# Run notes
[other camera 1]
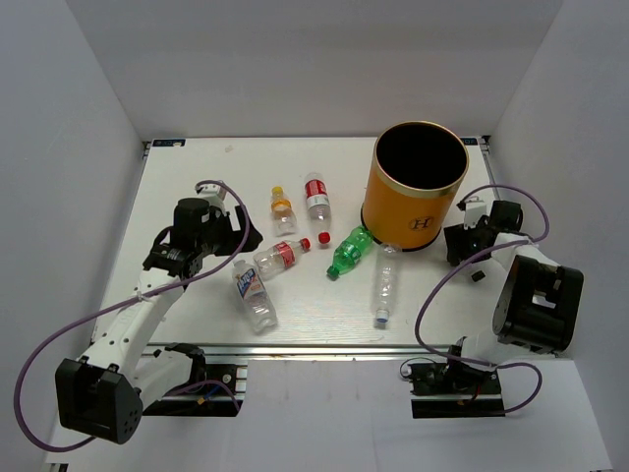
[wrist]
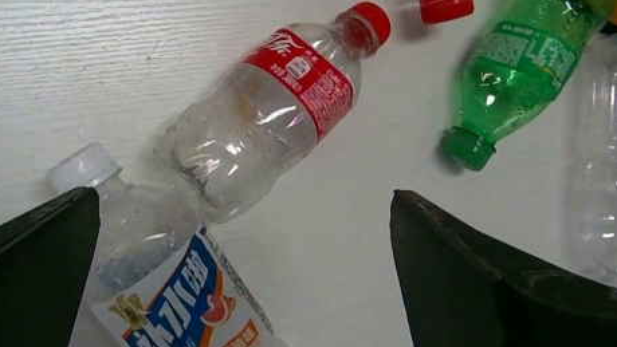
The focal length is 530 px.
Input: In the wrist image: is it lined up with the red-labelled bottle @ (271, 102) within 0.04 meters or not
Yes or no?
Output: No
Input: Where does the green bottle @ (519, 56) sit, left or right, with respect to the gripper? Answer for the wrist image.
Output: Right
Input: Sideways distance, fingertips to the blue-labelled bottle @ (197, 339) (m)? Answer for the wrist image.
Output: 0.023 meters to the left
